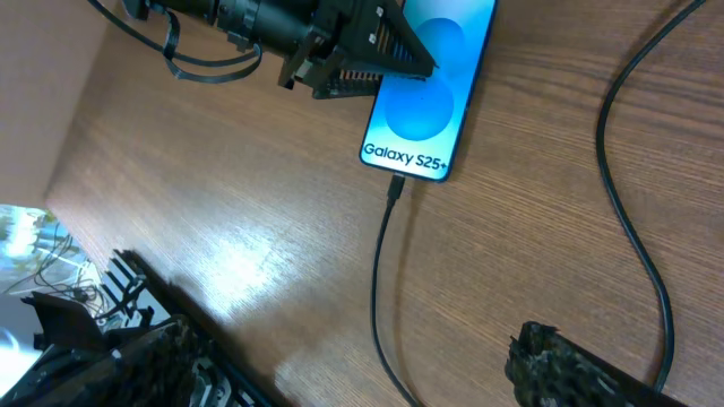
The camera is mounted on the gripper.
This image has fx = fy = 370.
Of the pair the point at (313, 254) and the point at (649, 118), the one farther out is the point at (313, 254).
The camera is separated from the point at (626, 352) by 212 millimetres.
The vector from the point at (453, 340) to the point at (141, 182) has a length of 483 millimetres.
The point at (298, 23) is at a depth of 241 millimetres.
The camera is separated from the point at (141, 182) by 529 millimetres.
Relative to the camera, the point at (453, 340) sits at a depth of 264 millimetres.
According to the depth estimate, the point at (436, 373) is 266 millimetres from the camera.
